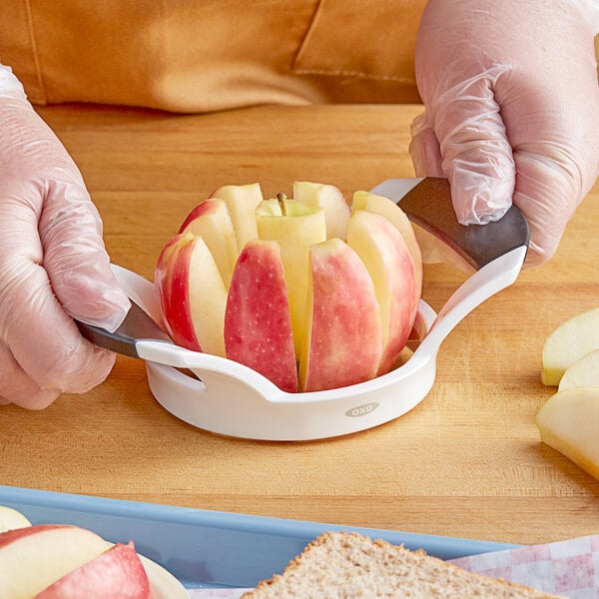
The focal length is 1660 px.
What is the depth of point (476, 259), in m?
0.636
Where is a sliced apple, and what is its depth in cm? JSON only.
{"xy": [385, 280], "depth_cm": 62.0}
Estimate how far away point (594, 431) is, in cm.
59.1
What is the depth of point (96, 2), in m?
0.811
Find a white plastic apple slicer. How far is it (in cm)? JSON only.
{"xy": [346, 405], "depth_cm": 60.6}
